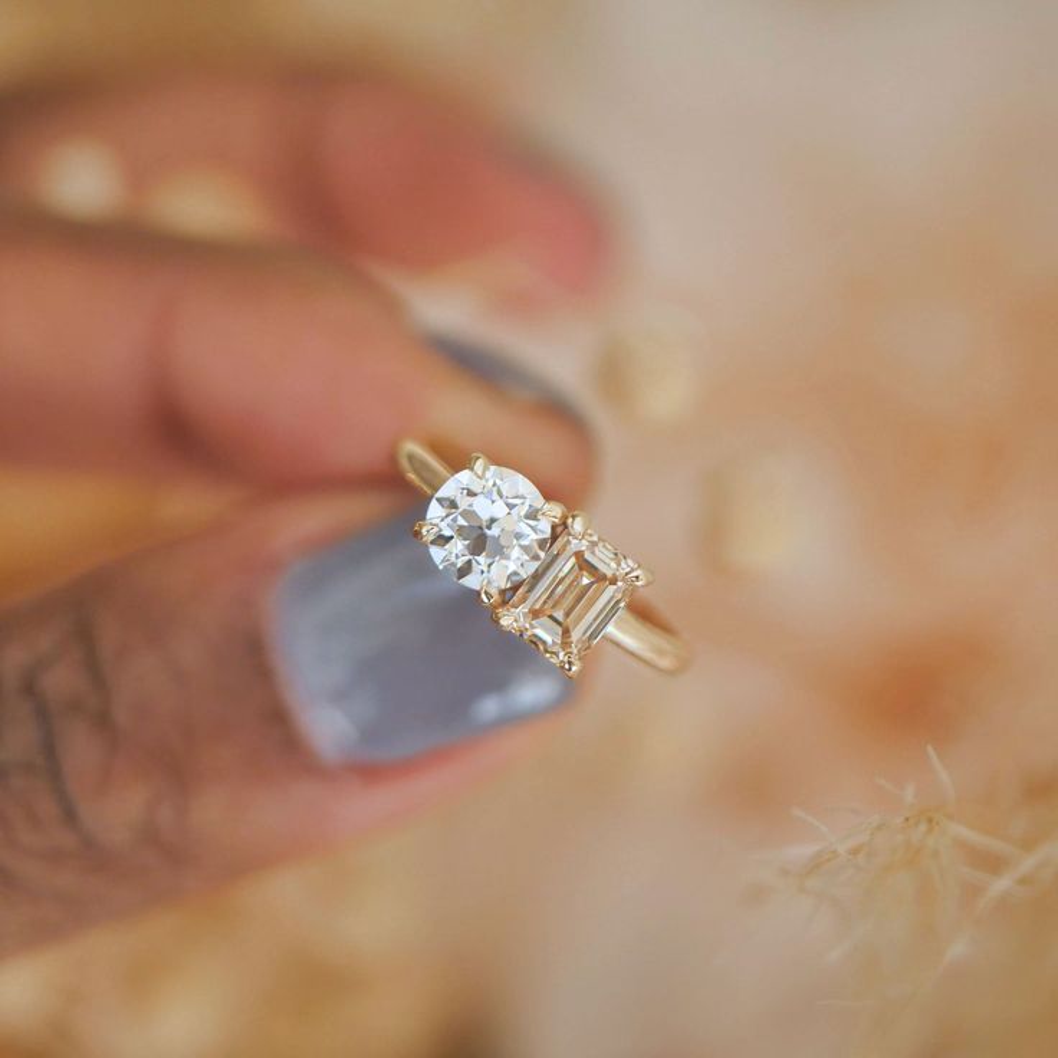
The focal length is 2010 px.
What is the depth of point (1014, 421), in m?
0.14
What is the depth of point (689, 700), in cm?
15.3
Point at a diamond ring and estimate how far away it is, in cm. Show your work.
Pixel: (535, 564)
Endpoints: (397, 457), (679, 670)
Size in the image = √((679 − 397)² + (670 − 457)²) = 353 px
Real size ≈ 1.9 cm
Distance from the camera = focal length × real size ÷ size in the image = 2010 × 1.9 ÷ 353 = 10.8 cm
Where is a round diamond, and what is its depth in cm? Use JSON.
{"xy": [488, 528], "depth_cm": 10.9}
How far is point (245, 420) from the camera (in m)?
0.12
